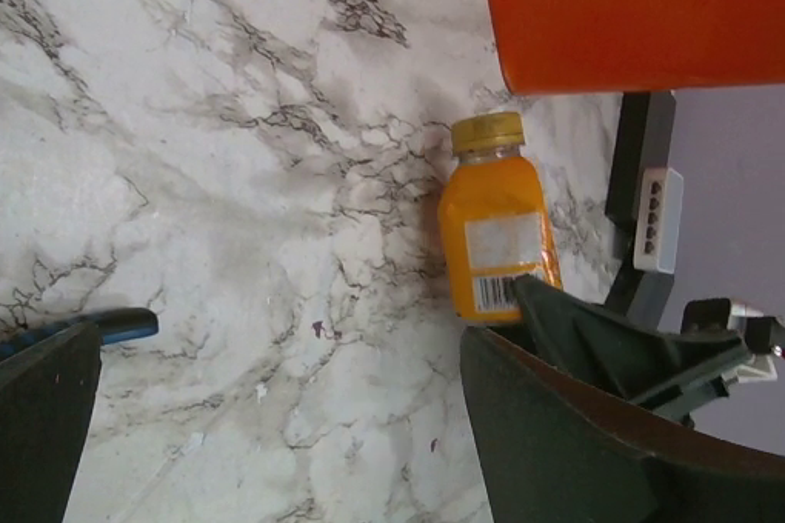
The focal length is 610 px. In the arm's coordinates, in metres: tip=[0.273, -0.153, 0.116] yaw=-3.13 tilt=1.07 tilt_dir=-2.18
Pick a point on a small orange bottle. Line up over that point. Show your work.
Small orange bottle: at (494, 223)
Going straight down, the gripper lands at: (83, 300)
Offset right in the picture ≈ 0.206 m
Offset up in the picture ≈ 0.027 m
Picture right, in the arm's axes = (cos(yaw), sin(yaw)) = (cos(-3.13), sin(-3.13)) = (-1.000, -0.012)
Picture up, in the arm's axes = (-sin(yaw), cos(yaw)) = (0.012, -1.000)
Move = offset right * picture right + offset up * picture up = 0.206 * (-1.000, -0.012) + 0.027 * (0.012, -1.000) = (-0.206, -0.029) m
Goal = tip + move = (0.273, -0.153) + (-0.206, -0.029) = (0.067, -0.182) m
Distance to move = sqrt((-0.206)^2 + (-0.029)^2) = 0.208 m
Already lined up (within 0.02 m)? 0.208 >= 0.02, so no
